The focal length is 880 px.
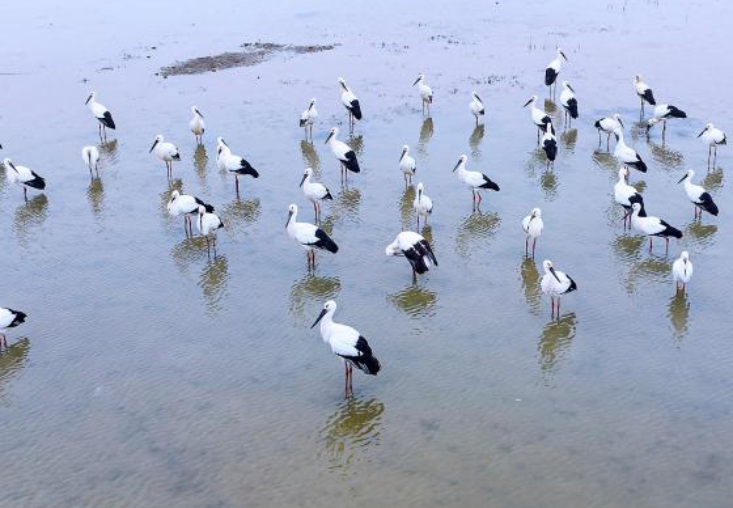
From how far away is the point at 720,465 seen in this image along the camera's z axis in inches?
401

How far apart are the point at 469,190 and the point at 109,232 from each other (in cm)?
703

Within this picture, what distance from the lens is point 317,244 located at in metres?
15.1

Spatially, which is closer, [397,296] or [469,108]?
[397,296]

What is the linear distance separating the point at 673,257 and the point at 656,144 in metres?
6.10

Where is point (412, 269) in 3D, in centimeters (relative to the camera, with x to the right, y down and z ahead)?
(80, 25, 1499)

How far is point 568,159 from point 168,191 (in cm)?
889

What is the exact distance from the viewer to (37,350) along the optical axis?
1337 cm

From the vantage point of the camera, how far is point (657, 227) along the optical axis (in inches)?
584

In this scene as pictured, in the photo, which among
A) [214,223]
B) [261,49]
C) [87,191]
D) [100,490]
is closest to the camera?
[100,490]

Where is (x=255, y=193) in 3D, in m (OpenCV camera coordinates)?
(-2.27, -1.28, 18.59)

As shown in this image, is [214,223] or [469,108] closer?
[214,223]

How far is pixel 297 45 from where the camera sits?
101 ft

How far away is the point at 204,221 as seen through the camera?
15.9m

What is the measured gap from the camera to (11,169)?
717 inches

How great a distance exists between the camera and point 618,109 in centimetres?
2311

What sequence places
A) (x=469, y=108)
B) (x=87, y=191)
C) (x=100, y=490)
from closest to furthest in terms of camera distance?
(x=100, y=490) < (x=87, y=191) < (x=469, y=108)

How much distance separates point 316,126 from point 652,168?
821 centimetres

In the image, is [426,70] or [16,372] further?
[426,70]

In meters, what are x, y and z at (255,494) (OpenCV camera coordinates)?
(-1.23, 2.72, 10.36)

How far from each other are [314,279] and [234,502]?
5.38 metres

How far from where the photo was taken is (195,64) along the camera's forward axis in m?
28.0

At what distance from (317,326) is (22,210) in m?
7.66
